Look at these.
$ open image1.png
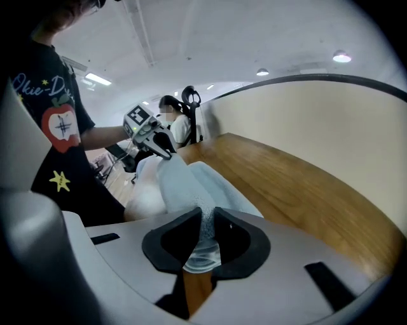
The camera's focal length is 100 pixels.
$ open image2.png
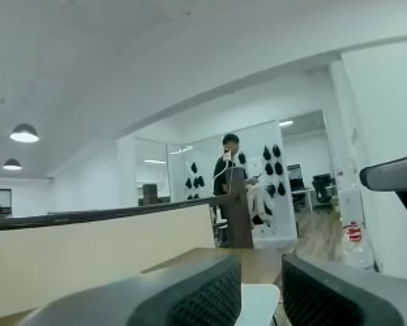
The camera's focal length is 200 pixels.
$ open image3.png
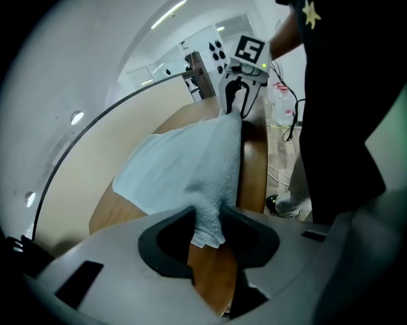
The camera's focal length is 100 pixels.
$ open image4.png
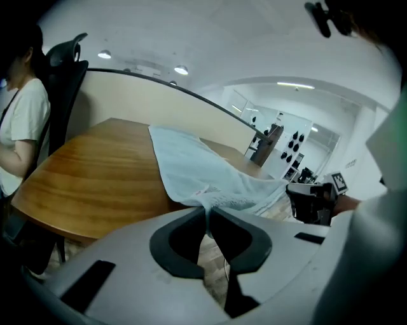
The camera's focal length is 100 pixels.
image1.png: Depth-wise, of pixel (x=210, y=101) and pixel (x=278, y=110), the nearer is pixel (x=278, y=110).
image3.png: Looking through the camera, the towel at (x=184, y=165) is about 177mm away.
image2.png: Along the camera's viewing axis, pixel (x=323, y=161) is 3410mm out.
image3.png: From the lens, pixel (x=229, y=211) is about 83mm away.
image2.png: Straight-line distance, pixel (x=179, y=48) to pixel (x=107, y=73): 1796mm.
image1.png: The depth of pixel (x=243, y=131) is 522mm.
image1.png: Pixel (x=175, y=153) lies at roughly 306mm from the camera.
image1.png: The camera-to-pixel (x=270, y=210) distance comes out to 159mm.
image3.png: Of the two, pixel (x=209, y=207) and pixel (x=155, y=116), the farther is pixel (x=155, y=116).
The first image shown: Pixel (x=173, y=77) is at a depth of 3041mm.
